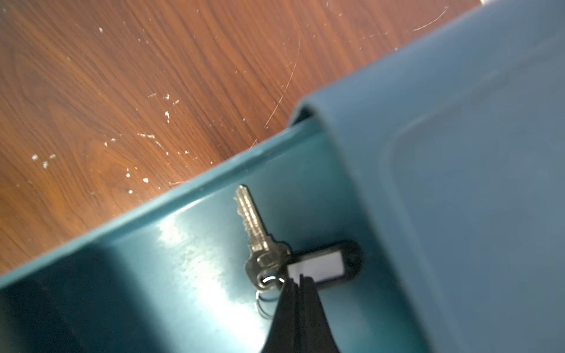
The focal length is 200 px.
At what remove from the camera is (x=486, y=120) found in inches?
2.68

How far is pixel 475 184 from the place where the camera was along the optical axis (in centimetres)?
6.9

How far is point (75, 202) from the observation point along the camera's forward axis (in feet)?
0.712

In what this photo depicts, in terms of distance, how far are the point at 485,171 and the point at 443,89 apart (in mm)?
32

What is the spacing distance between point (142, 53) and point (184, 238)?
0.232 m

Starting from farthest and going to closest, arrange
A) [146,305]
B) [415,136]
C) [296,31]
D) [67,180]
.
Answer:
[296,31] > [67,180] > [146,305] > [415,136]

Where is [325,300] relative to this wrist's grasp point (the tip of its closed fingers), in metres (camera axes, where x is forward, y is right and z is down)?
(0.021, 0.017, 0.016)

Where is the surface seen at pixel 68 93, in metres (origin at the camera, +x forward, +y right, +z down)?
(0.217, -0.242, -0.086)

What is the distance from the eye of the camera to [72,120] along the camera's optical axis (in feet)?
0.714

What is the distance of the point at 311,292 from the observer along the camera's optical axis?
8.0 cm

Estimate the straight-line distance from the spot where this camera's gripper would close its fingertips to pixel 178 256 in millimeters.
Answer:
77

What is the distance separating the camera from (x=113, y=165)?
0.226 meters

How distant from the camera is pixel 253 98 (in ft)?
0.867

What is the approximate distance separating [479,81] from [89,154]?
0.325m

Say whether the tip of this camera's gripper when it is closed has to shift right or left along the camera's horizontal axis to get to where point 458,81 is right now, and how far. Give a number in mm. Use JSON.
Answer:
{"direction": "right", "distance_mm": 50}

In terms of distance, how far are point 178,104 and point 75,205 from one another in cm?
15.2

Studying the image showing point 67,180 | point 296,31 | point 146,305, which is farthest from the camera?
point 296,31

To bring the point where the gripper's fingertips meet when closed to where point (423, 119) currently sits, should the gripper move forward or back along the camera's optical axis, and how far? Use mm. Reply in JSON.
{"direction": "back", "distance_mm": 32}

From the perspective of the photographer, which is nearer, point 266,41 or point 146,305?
point 146,305

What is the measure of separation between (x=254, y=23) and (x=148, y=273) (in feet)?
0.947

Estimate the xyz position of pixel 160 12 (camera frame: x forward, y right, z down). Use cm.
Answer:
(23.9, -15.4, -18.6)

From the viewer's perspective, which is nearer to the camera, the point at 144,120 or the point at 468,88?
the point at 468,88

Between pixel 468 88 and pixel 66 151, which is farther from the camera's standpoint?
pixel 66 151

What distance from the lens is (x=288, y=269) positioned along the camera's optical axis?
119 mm

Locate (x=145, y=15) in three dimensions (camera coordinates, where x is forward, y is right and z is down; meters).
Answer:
(0.235, -0.170, -0.180)

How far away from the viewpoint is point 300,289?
0.082m

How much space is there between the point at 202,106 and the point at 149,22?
10.8 centimetres
